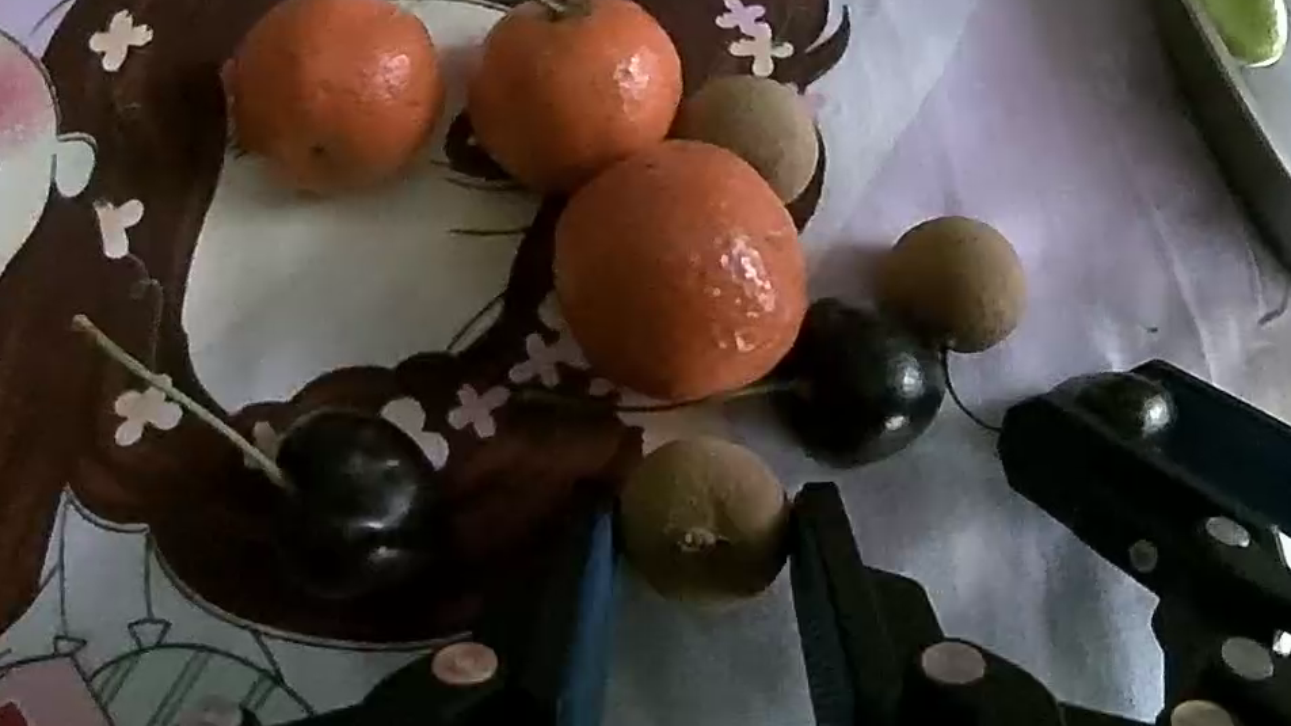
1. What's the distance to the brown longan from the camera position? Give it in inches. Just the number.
4.5
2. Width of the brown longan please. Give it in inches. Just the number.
1.0
